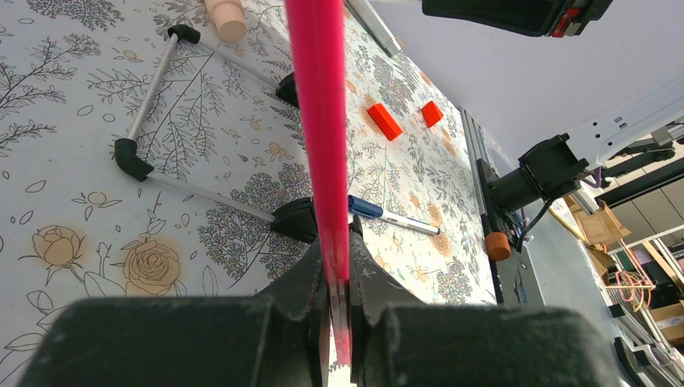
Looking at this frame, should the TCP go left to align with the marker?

No.

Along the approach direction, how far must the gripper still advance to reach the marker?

Approximately 11.4 cm.

